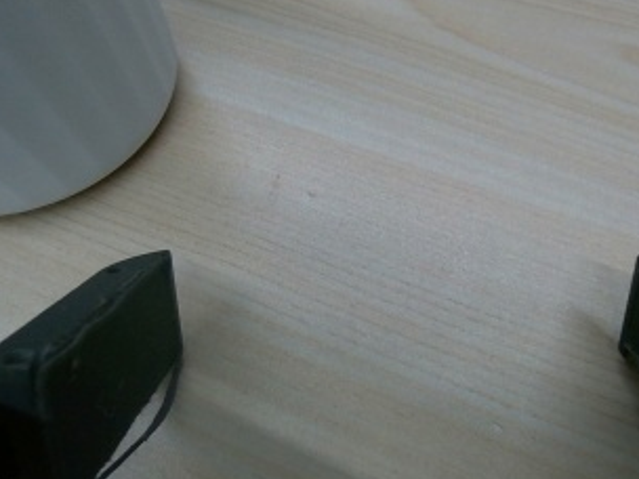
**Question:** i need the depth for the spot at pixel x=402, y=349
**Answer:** 3.8 in

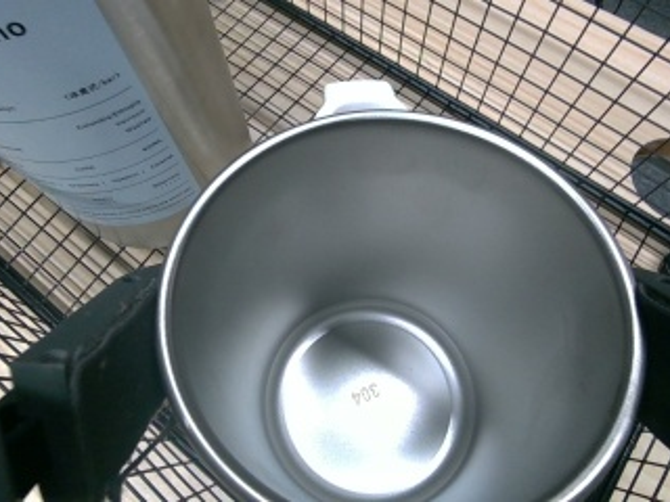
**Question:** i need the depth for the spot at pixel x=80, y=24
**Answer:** 4.1 in

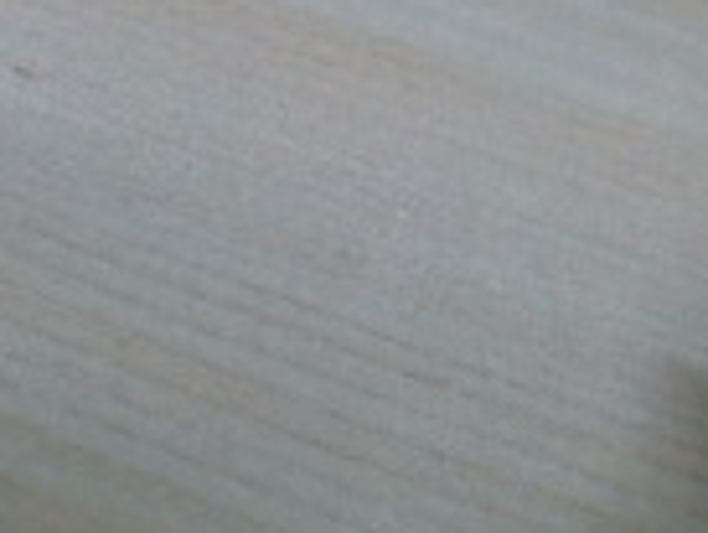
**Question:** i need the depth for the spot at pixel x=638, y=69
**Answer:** 4.9 in

